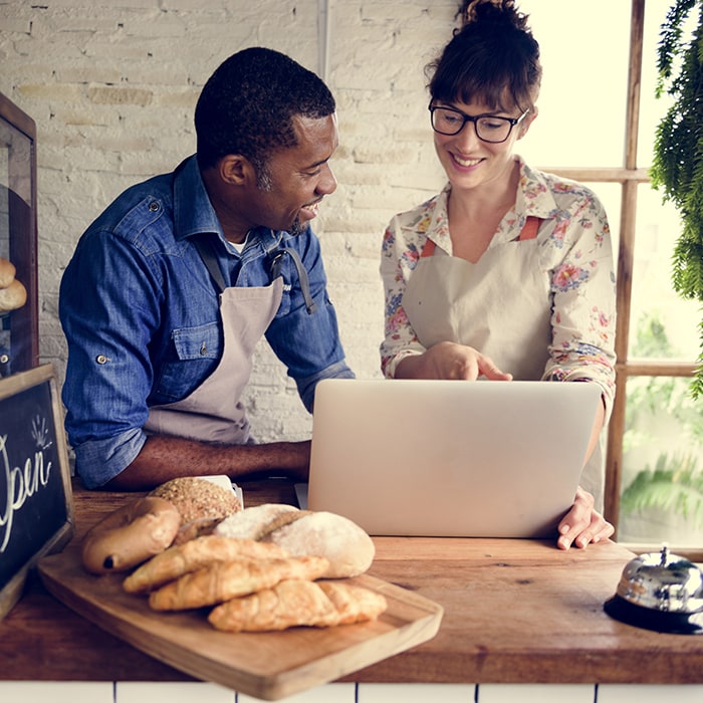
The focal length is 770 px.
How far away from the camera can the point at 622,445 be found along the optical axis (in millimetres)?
3059

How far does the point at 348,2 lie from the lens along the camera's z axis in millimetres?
2652

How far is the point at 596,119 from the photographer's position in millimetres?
2979

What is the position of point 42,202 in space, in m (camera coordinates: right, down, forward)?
(-1.06, -0.51, 2.63)

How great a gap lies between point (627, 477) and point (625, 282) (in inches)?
30.8

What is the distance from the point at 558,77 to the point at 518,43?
4.51 ft

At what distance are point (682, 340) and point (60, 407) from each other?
259 cm

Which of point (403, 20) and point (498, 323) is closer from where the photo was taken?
point (498, 323)

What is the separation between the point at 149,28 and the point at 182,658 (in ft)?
7.87

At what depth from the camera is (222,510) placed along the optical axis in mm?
1003

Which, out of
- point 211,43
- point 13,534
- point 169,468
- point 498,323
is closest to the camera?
point 13,534

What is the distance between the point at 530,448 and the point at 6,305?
1553 mm

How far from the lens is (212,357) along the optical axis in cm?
164

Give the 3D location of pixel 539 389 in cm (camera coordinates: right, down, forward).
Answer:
(26, 5, 107)

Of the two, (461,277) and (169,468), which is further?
(461,277)

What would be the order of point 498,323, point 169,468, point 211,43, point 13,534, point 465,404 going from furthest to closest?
point 211,43 > point 498,323 > point 169,468 > point 465,404 > point 13,534

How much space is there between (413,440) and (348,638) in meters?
0.38

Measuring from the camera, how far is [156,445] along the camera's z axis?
147cm

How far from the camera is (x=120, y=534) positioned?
0.87 m

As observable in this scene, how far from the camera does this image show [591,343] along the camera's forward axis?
1639 millimetres

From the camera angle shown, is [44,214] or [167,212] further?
[44,214]

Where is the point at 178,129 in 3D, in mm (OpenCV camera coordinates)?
(-595, -764, 2635)

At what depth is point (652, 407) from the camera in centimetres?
304
